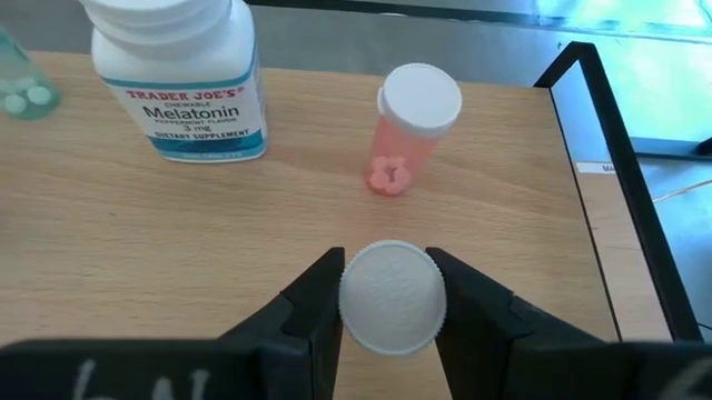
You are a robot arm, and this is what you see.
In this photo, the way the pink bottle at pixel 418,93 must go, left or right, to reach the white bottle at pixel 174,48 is left.
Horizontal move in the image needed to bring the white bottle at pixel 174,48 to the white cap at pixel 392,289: right.
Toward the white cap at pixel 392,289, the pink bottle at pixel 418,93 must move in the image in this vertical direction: down.
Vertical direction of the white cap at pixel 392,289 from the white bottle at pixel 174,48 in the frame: down
